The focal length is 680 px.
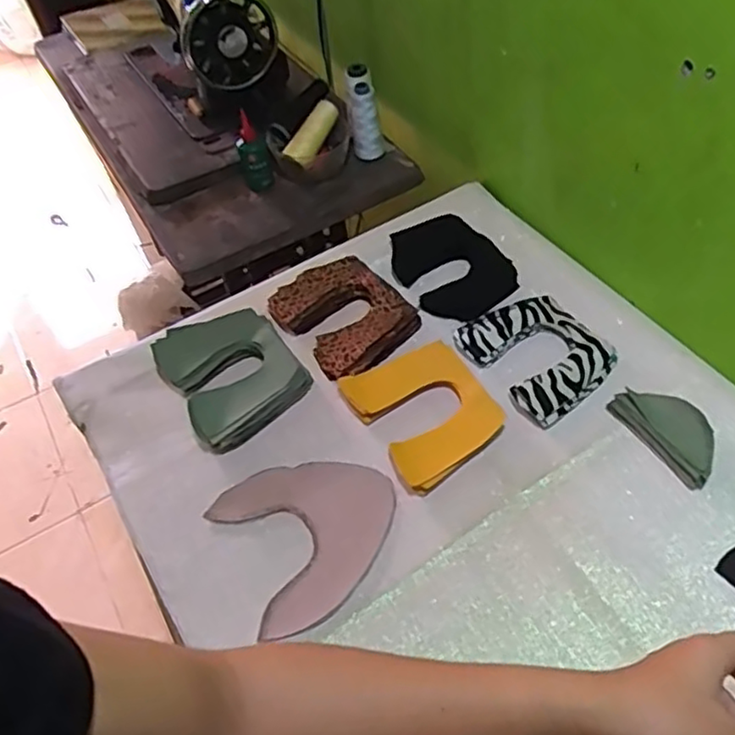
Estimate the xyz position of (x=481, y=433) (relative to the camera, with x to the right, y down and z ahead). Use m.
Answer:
(0.117, 0.067, 0.689)

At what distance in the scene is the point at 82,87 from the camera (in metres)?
1.288

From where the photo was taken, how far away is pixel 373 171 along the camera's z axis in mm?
1034

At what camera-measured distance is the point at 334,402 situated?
752 millimetres

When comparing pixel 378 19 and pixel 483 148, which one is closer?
pixel 483 148

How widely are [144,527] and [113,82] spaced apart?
0.939 meters

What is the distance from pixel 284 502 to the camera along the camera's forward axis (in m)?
0.678

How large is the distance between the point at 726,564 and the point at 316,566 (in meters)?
0.363

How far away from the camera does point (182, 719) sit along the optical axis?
32.5 centimetres

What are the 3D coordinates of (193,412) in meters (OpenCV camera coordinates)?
(-0.181, 0.047, 0.718)

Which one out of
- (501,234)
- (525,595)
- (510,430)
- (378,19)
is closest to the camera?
(525,595)

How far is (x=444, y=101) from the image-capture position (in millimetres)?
951

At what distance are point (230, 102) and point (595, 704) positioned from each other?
1.027m

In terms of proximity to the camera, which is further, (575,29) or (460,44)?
(460,44)

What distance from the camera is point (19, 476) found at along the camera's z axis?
1.695 metres

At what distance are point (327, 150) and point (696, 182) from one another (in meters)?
0.553

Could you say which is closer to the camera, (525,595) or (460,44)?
(525,595)

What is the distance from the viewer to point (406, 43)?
101.9cm

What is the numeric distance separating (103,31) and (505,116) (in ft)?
3.479

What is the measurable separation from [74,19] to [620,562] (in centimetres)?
158.6

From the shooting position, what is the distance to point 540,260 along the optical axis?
0.856 m

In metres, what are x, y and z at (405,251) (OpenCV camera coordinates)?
(0.050, -0.153, 0.880)

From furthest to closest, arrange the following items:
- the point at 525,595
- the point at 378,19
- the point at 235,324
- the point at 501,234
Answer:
the point at 378,19
the point at 501,234
the point at 235,324
the point at 525,595
